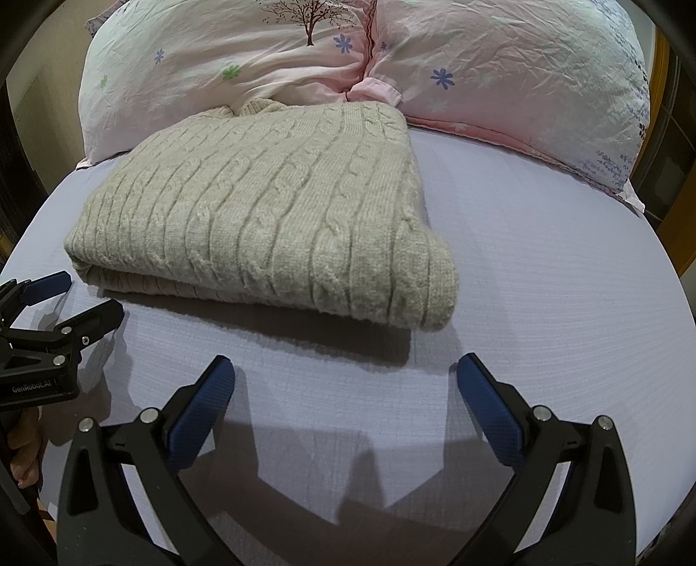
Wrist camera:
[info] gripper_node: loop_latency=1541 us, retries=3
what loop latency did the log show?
the log shows a loop latency of 1541 us.
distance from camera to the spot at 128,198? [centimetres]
~10.8 cm
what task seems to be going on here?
folding a knit garment on a bed
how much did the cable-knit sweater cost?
i can't tell the price from the photo.
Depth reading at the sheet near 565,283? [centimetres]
~14.7 cm
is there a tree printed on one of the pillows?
yes, there is
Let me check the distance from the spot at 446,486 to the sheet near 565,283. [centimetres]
~16.0 cm
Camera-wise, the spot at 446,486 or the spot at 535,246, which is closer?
The spot at 446,486
